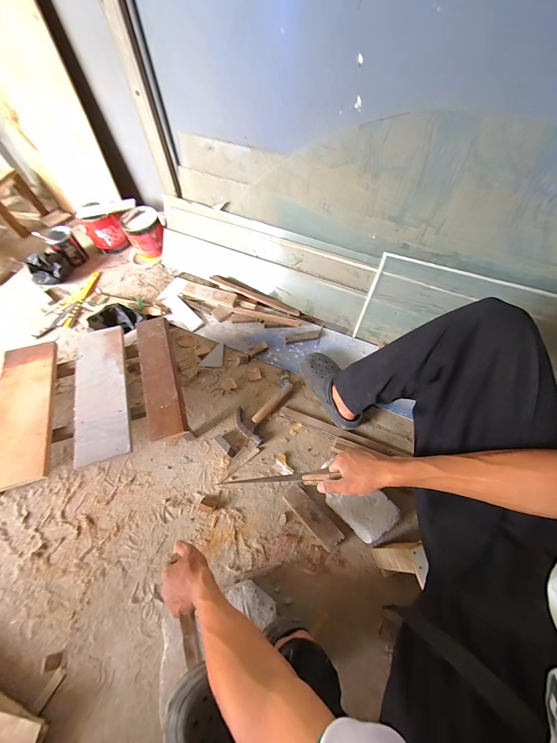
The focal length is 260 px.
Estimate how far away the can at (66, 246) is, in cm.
114.8
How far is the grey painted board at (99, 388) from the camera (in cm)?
63.3
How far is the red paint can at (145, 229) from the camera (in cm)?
111.0
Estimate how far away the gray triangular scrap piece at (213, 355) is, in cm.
94.2
